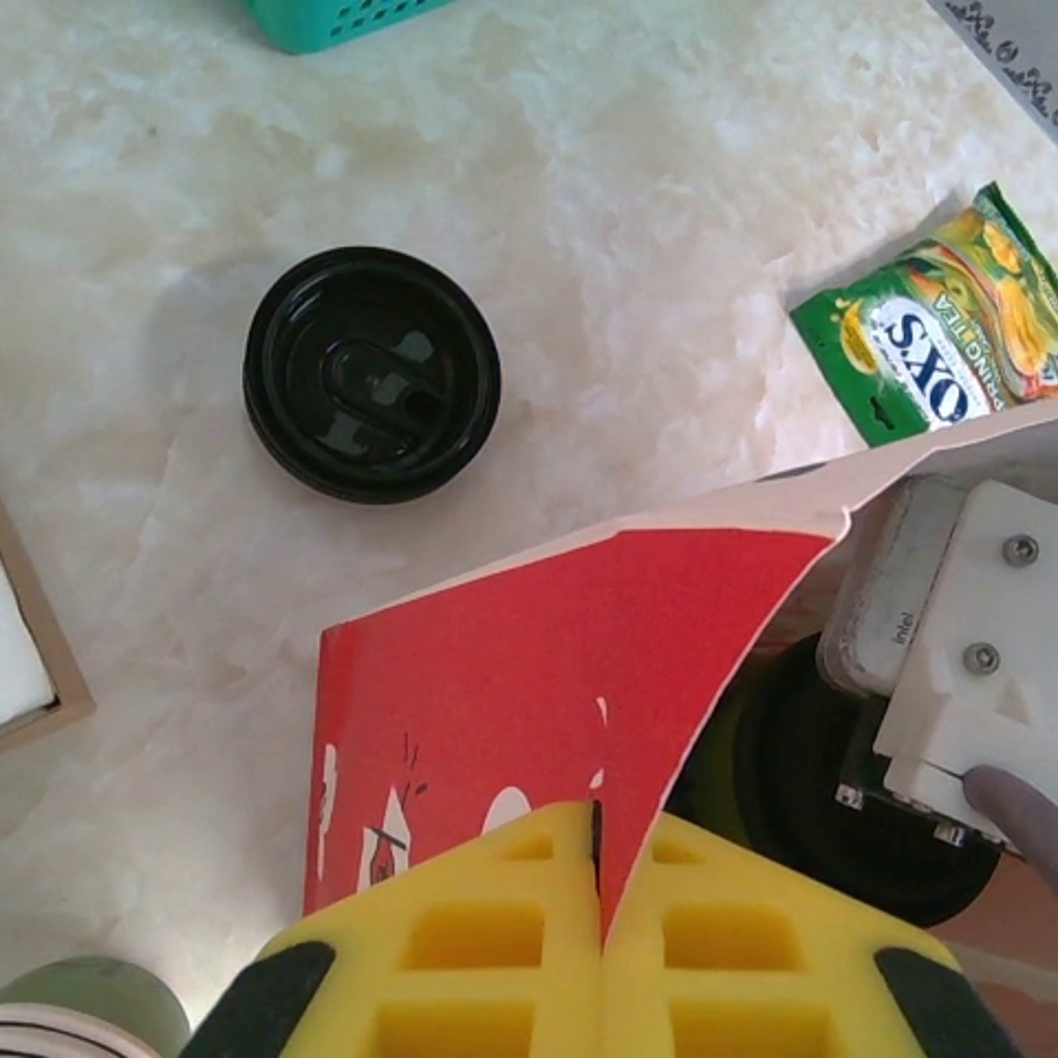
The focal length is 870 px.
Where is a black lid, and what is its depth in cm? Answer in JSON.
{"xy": [371, 353], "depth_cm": 32.2}
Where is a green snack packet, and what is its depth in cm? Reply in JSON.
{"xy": [962, 329], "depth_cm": 42.4}
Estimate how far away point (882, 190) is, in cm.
46.9
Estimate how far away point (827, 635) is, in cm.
16.1
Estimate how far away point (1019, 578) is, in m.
0.143
